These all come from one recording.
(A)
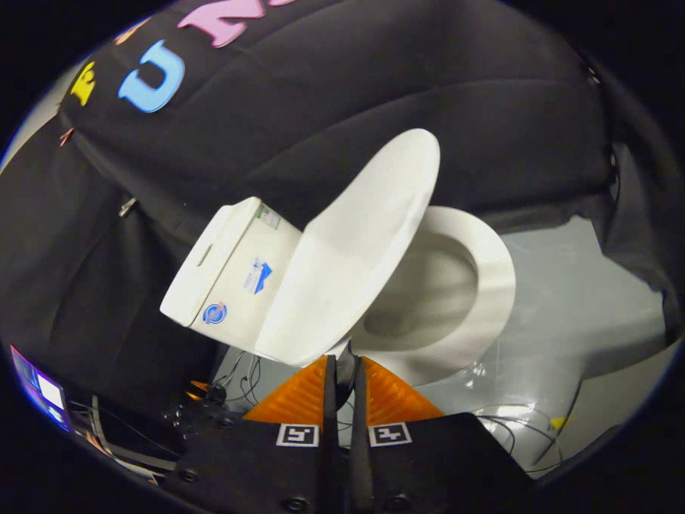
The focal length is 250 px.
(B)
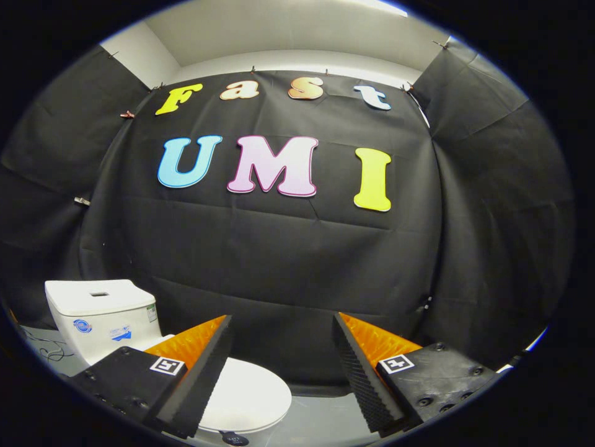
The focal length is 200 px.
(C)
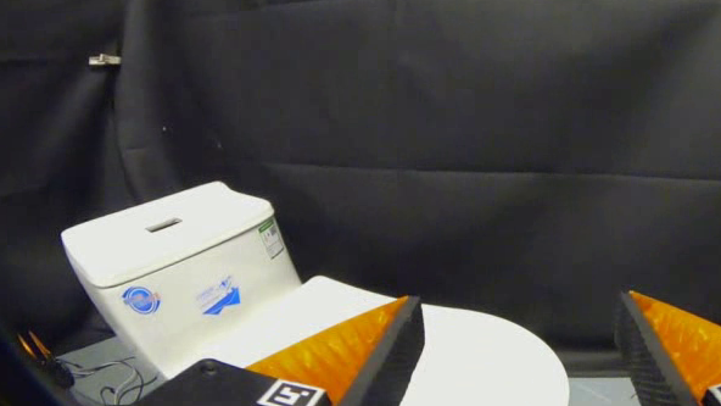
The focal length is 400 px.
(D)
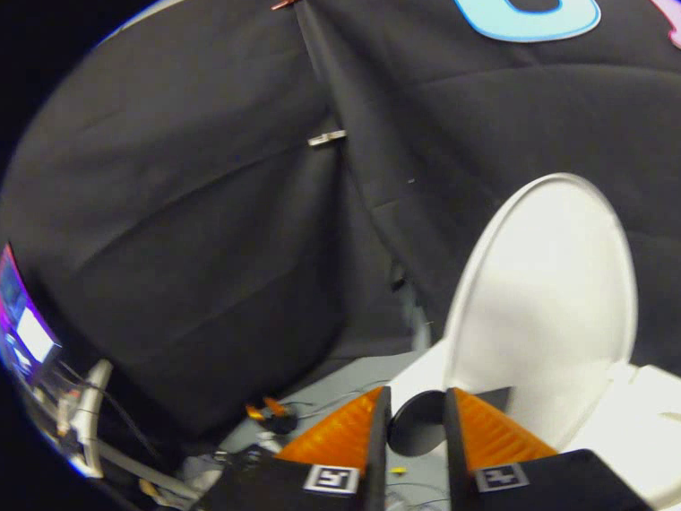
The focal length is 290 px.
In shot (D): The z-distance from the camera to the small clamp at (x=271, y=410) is 102.5 cm.
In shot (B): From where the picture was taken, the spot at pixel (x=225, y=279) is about 74.0 cm away.
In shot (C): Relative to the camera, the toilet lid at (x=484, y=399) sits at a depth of 37.3 cm.
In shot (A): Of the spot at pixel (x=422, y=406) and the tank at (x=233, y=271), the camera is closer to the spot at pixel (x=422, y=406).
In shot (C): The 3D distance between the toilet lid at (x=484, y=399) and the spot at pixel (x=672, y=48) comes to 68.8 cm.
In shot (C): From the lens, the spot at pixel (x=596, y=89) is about 57.1 cm away.
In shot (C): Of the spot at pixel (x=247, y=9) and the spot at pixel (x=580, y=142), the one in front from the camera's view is the spot at pixel (x=580, y=142).
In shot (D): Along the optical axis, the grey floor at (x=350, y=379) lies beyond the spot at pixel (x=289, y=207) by 26.1 cm.
